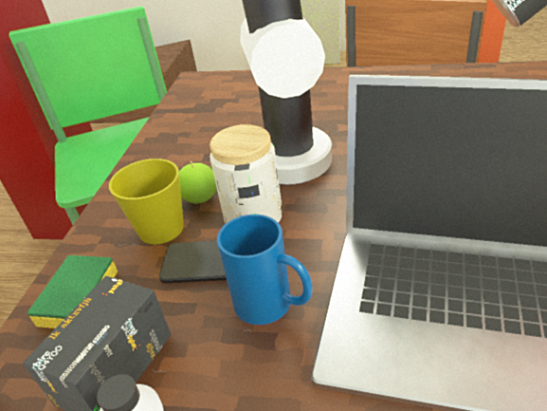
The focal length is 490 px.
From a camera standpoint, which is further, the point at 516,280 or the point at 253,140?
the point at 253,140

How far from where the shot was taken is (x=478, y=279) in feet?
1.829

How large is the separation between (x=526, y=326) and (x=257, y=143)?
36.7 centimetres

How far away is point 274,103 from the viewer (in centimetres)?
70.9

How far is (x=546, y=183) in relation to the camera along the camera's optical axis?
0.542 metres

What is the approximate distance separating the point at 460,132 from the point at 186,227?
39.0 cm

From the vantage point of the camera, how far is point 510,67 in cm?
99.8

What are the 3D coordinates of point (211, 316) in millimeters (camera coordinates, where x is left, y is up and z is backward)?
(72, -129, -578)

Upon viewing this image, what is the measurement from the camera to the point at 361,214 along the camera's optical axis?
62.7 centimetres

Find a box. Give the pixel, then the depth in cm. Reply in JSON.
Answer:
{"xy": [99, 345], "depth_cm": 46.8}

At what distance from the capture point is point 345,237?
0.641 m

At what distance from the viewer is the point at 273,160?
635 millimetres

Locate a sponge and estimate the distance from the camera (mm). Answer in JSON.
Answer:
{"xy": [69, 288], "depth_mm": 604}

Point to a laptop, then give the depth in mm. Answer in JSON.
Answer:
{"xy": [504, 253], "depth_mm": 585}

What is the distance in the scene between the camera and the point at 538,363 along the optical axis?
469 mm

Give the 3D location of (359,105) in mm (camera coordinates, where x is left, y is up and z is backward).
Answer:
(-100, 115, -566)

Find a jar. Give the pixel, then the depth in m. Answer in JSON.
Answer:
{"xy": [246, 172], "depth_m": 0.612}

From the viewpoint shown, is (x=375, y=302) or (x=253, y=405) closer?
(x=253, y=405)

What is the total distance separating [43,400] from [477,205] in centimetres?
52.4

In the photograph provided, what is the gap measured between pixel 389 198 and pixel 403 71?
0.527 m
